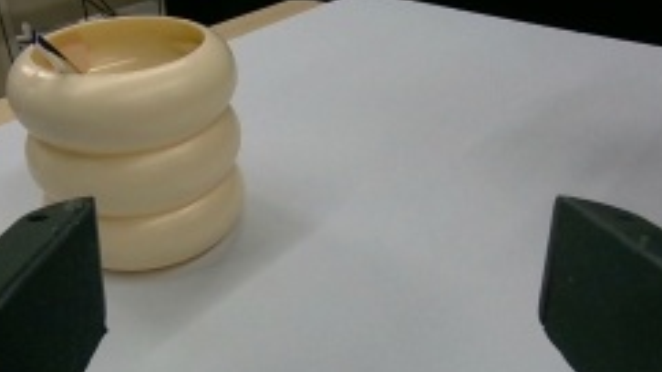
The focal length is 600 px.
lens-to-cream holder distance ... 9 in.
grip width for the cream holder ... 4 in.
